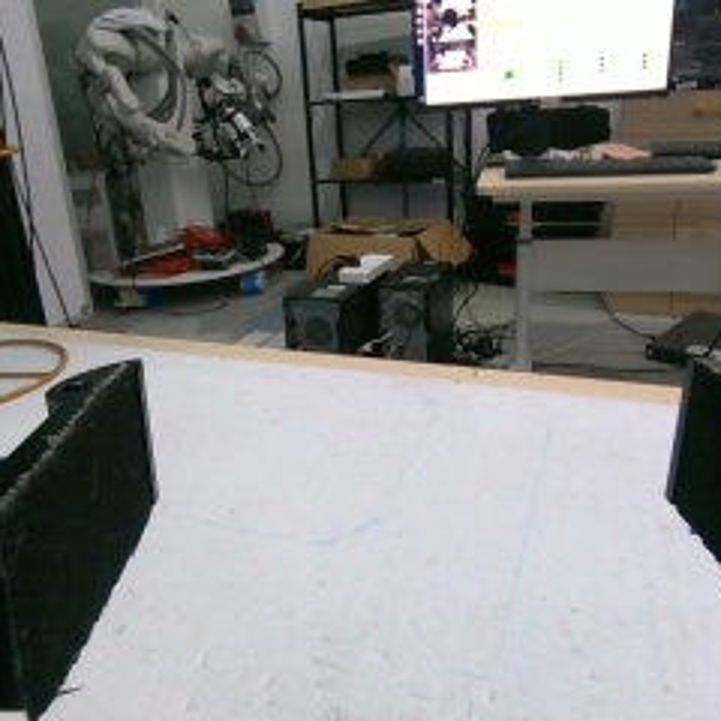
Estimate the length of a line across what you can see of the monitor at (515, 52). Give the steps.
Physical size ≈ 59.3 cm
Opposite edges: (419, 52), (668, 52)
Apparent size = 668 − 419 = 249 px
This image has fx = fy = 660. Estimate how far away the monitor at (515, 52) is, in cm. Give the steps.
Depth = focal length × physical size ÷ apparent size = 660 × 59.3 ÷ 249 = 157.2 cm
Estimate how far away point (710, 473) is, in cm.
9.2
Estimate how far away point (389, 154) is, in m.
3.236
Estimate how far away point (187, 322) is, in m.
2.776
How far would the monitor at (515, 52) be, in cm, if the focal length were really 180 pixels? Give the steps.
Depth = focal length × physical size ÷ apparent size = 180 × 59.3 ÷ 249 = 42.9 cm
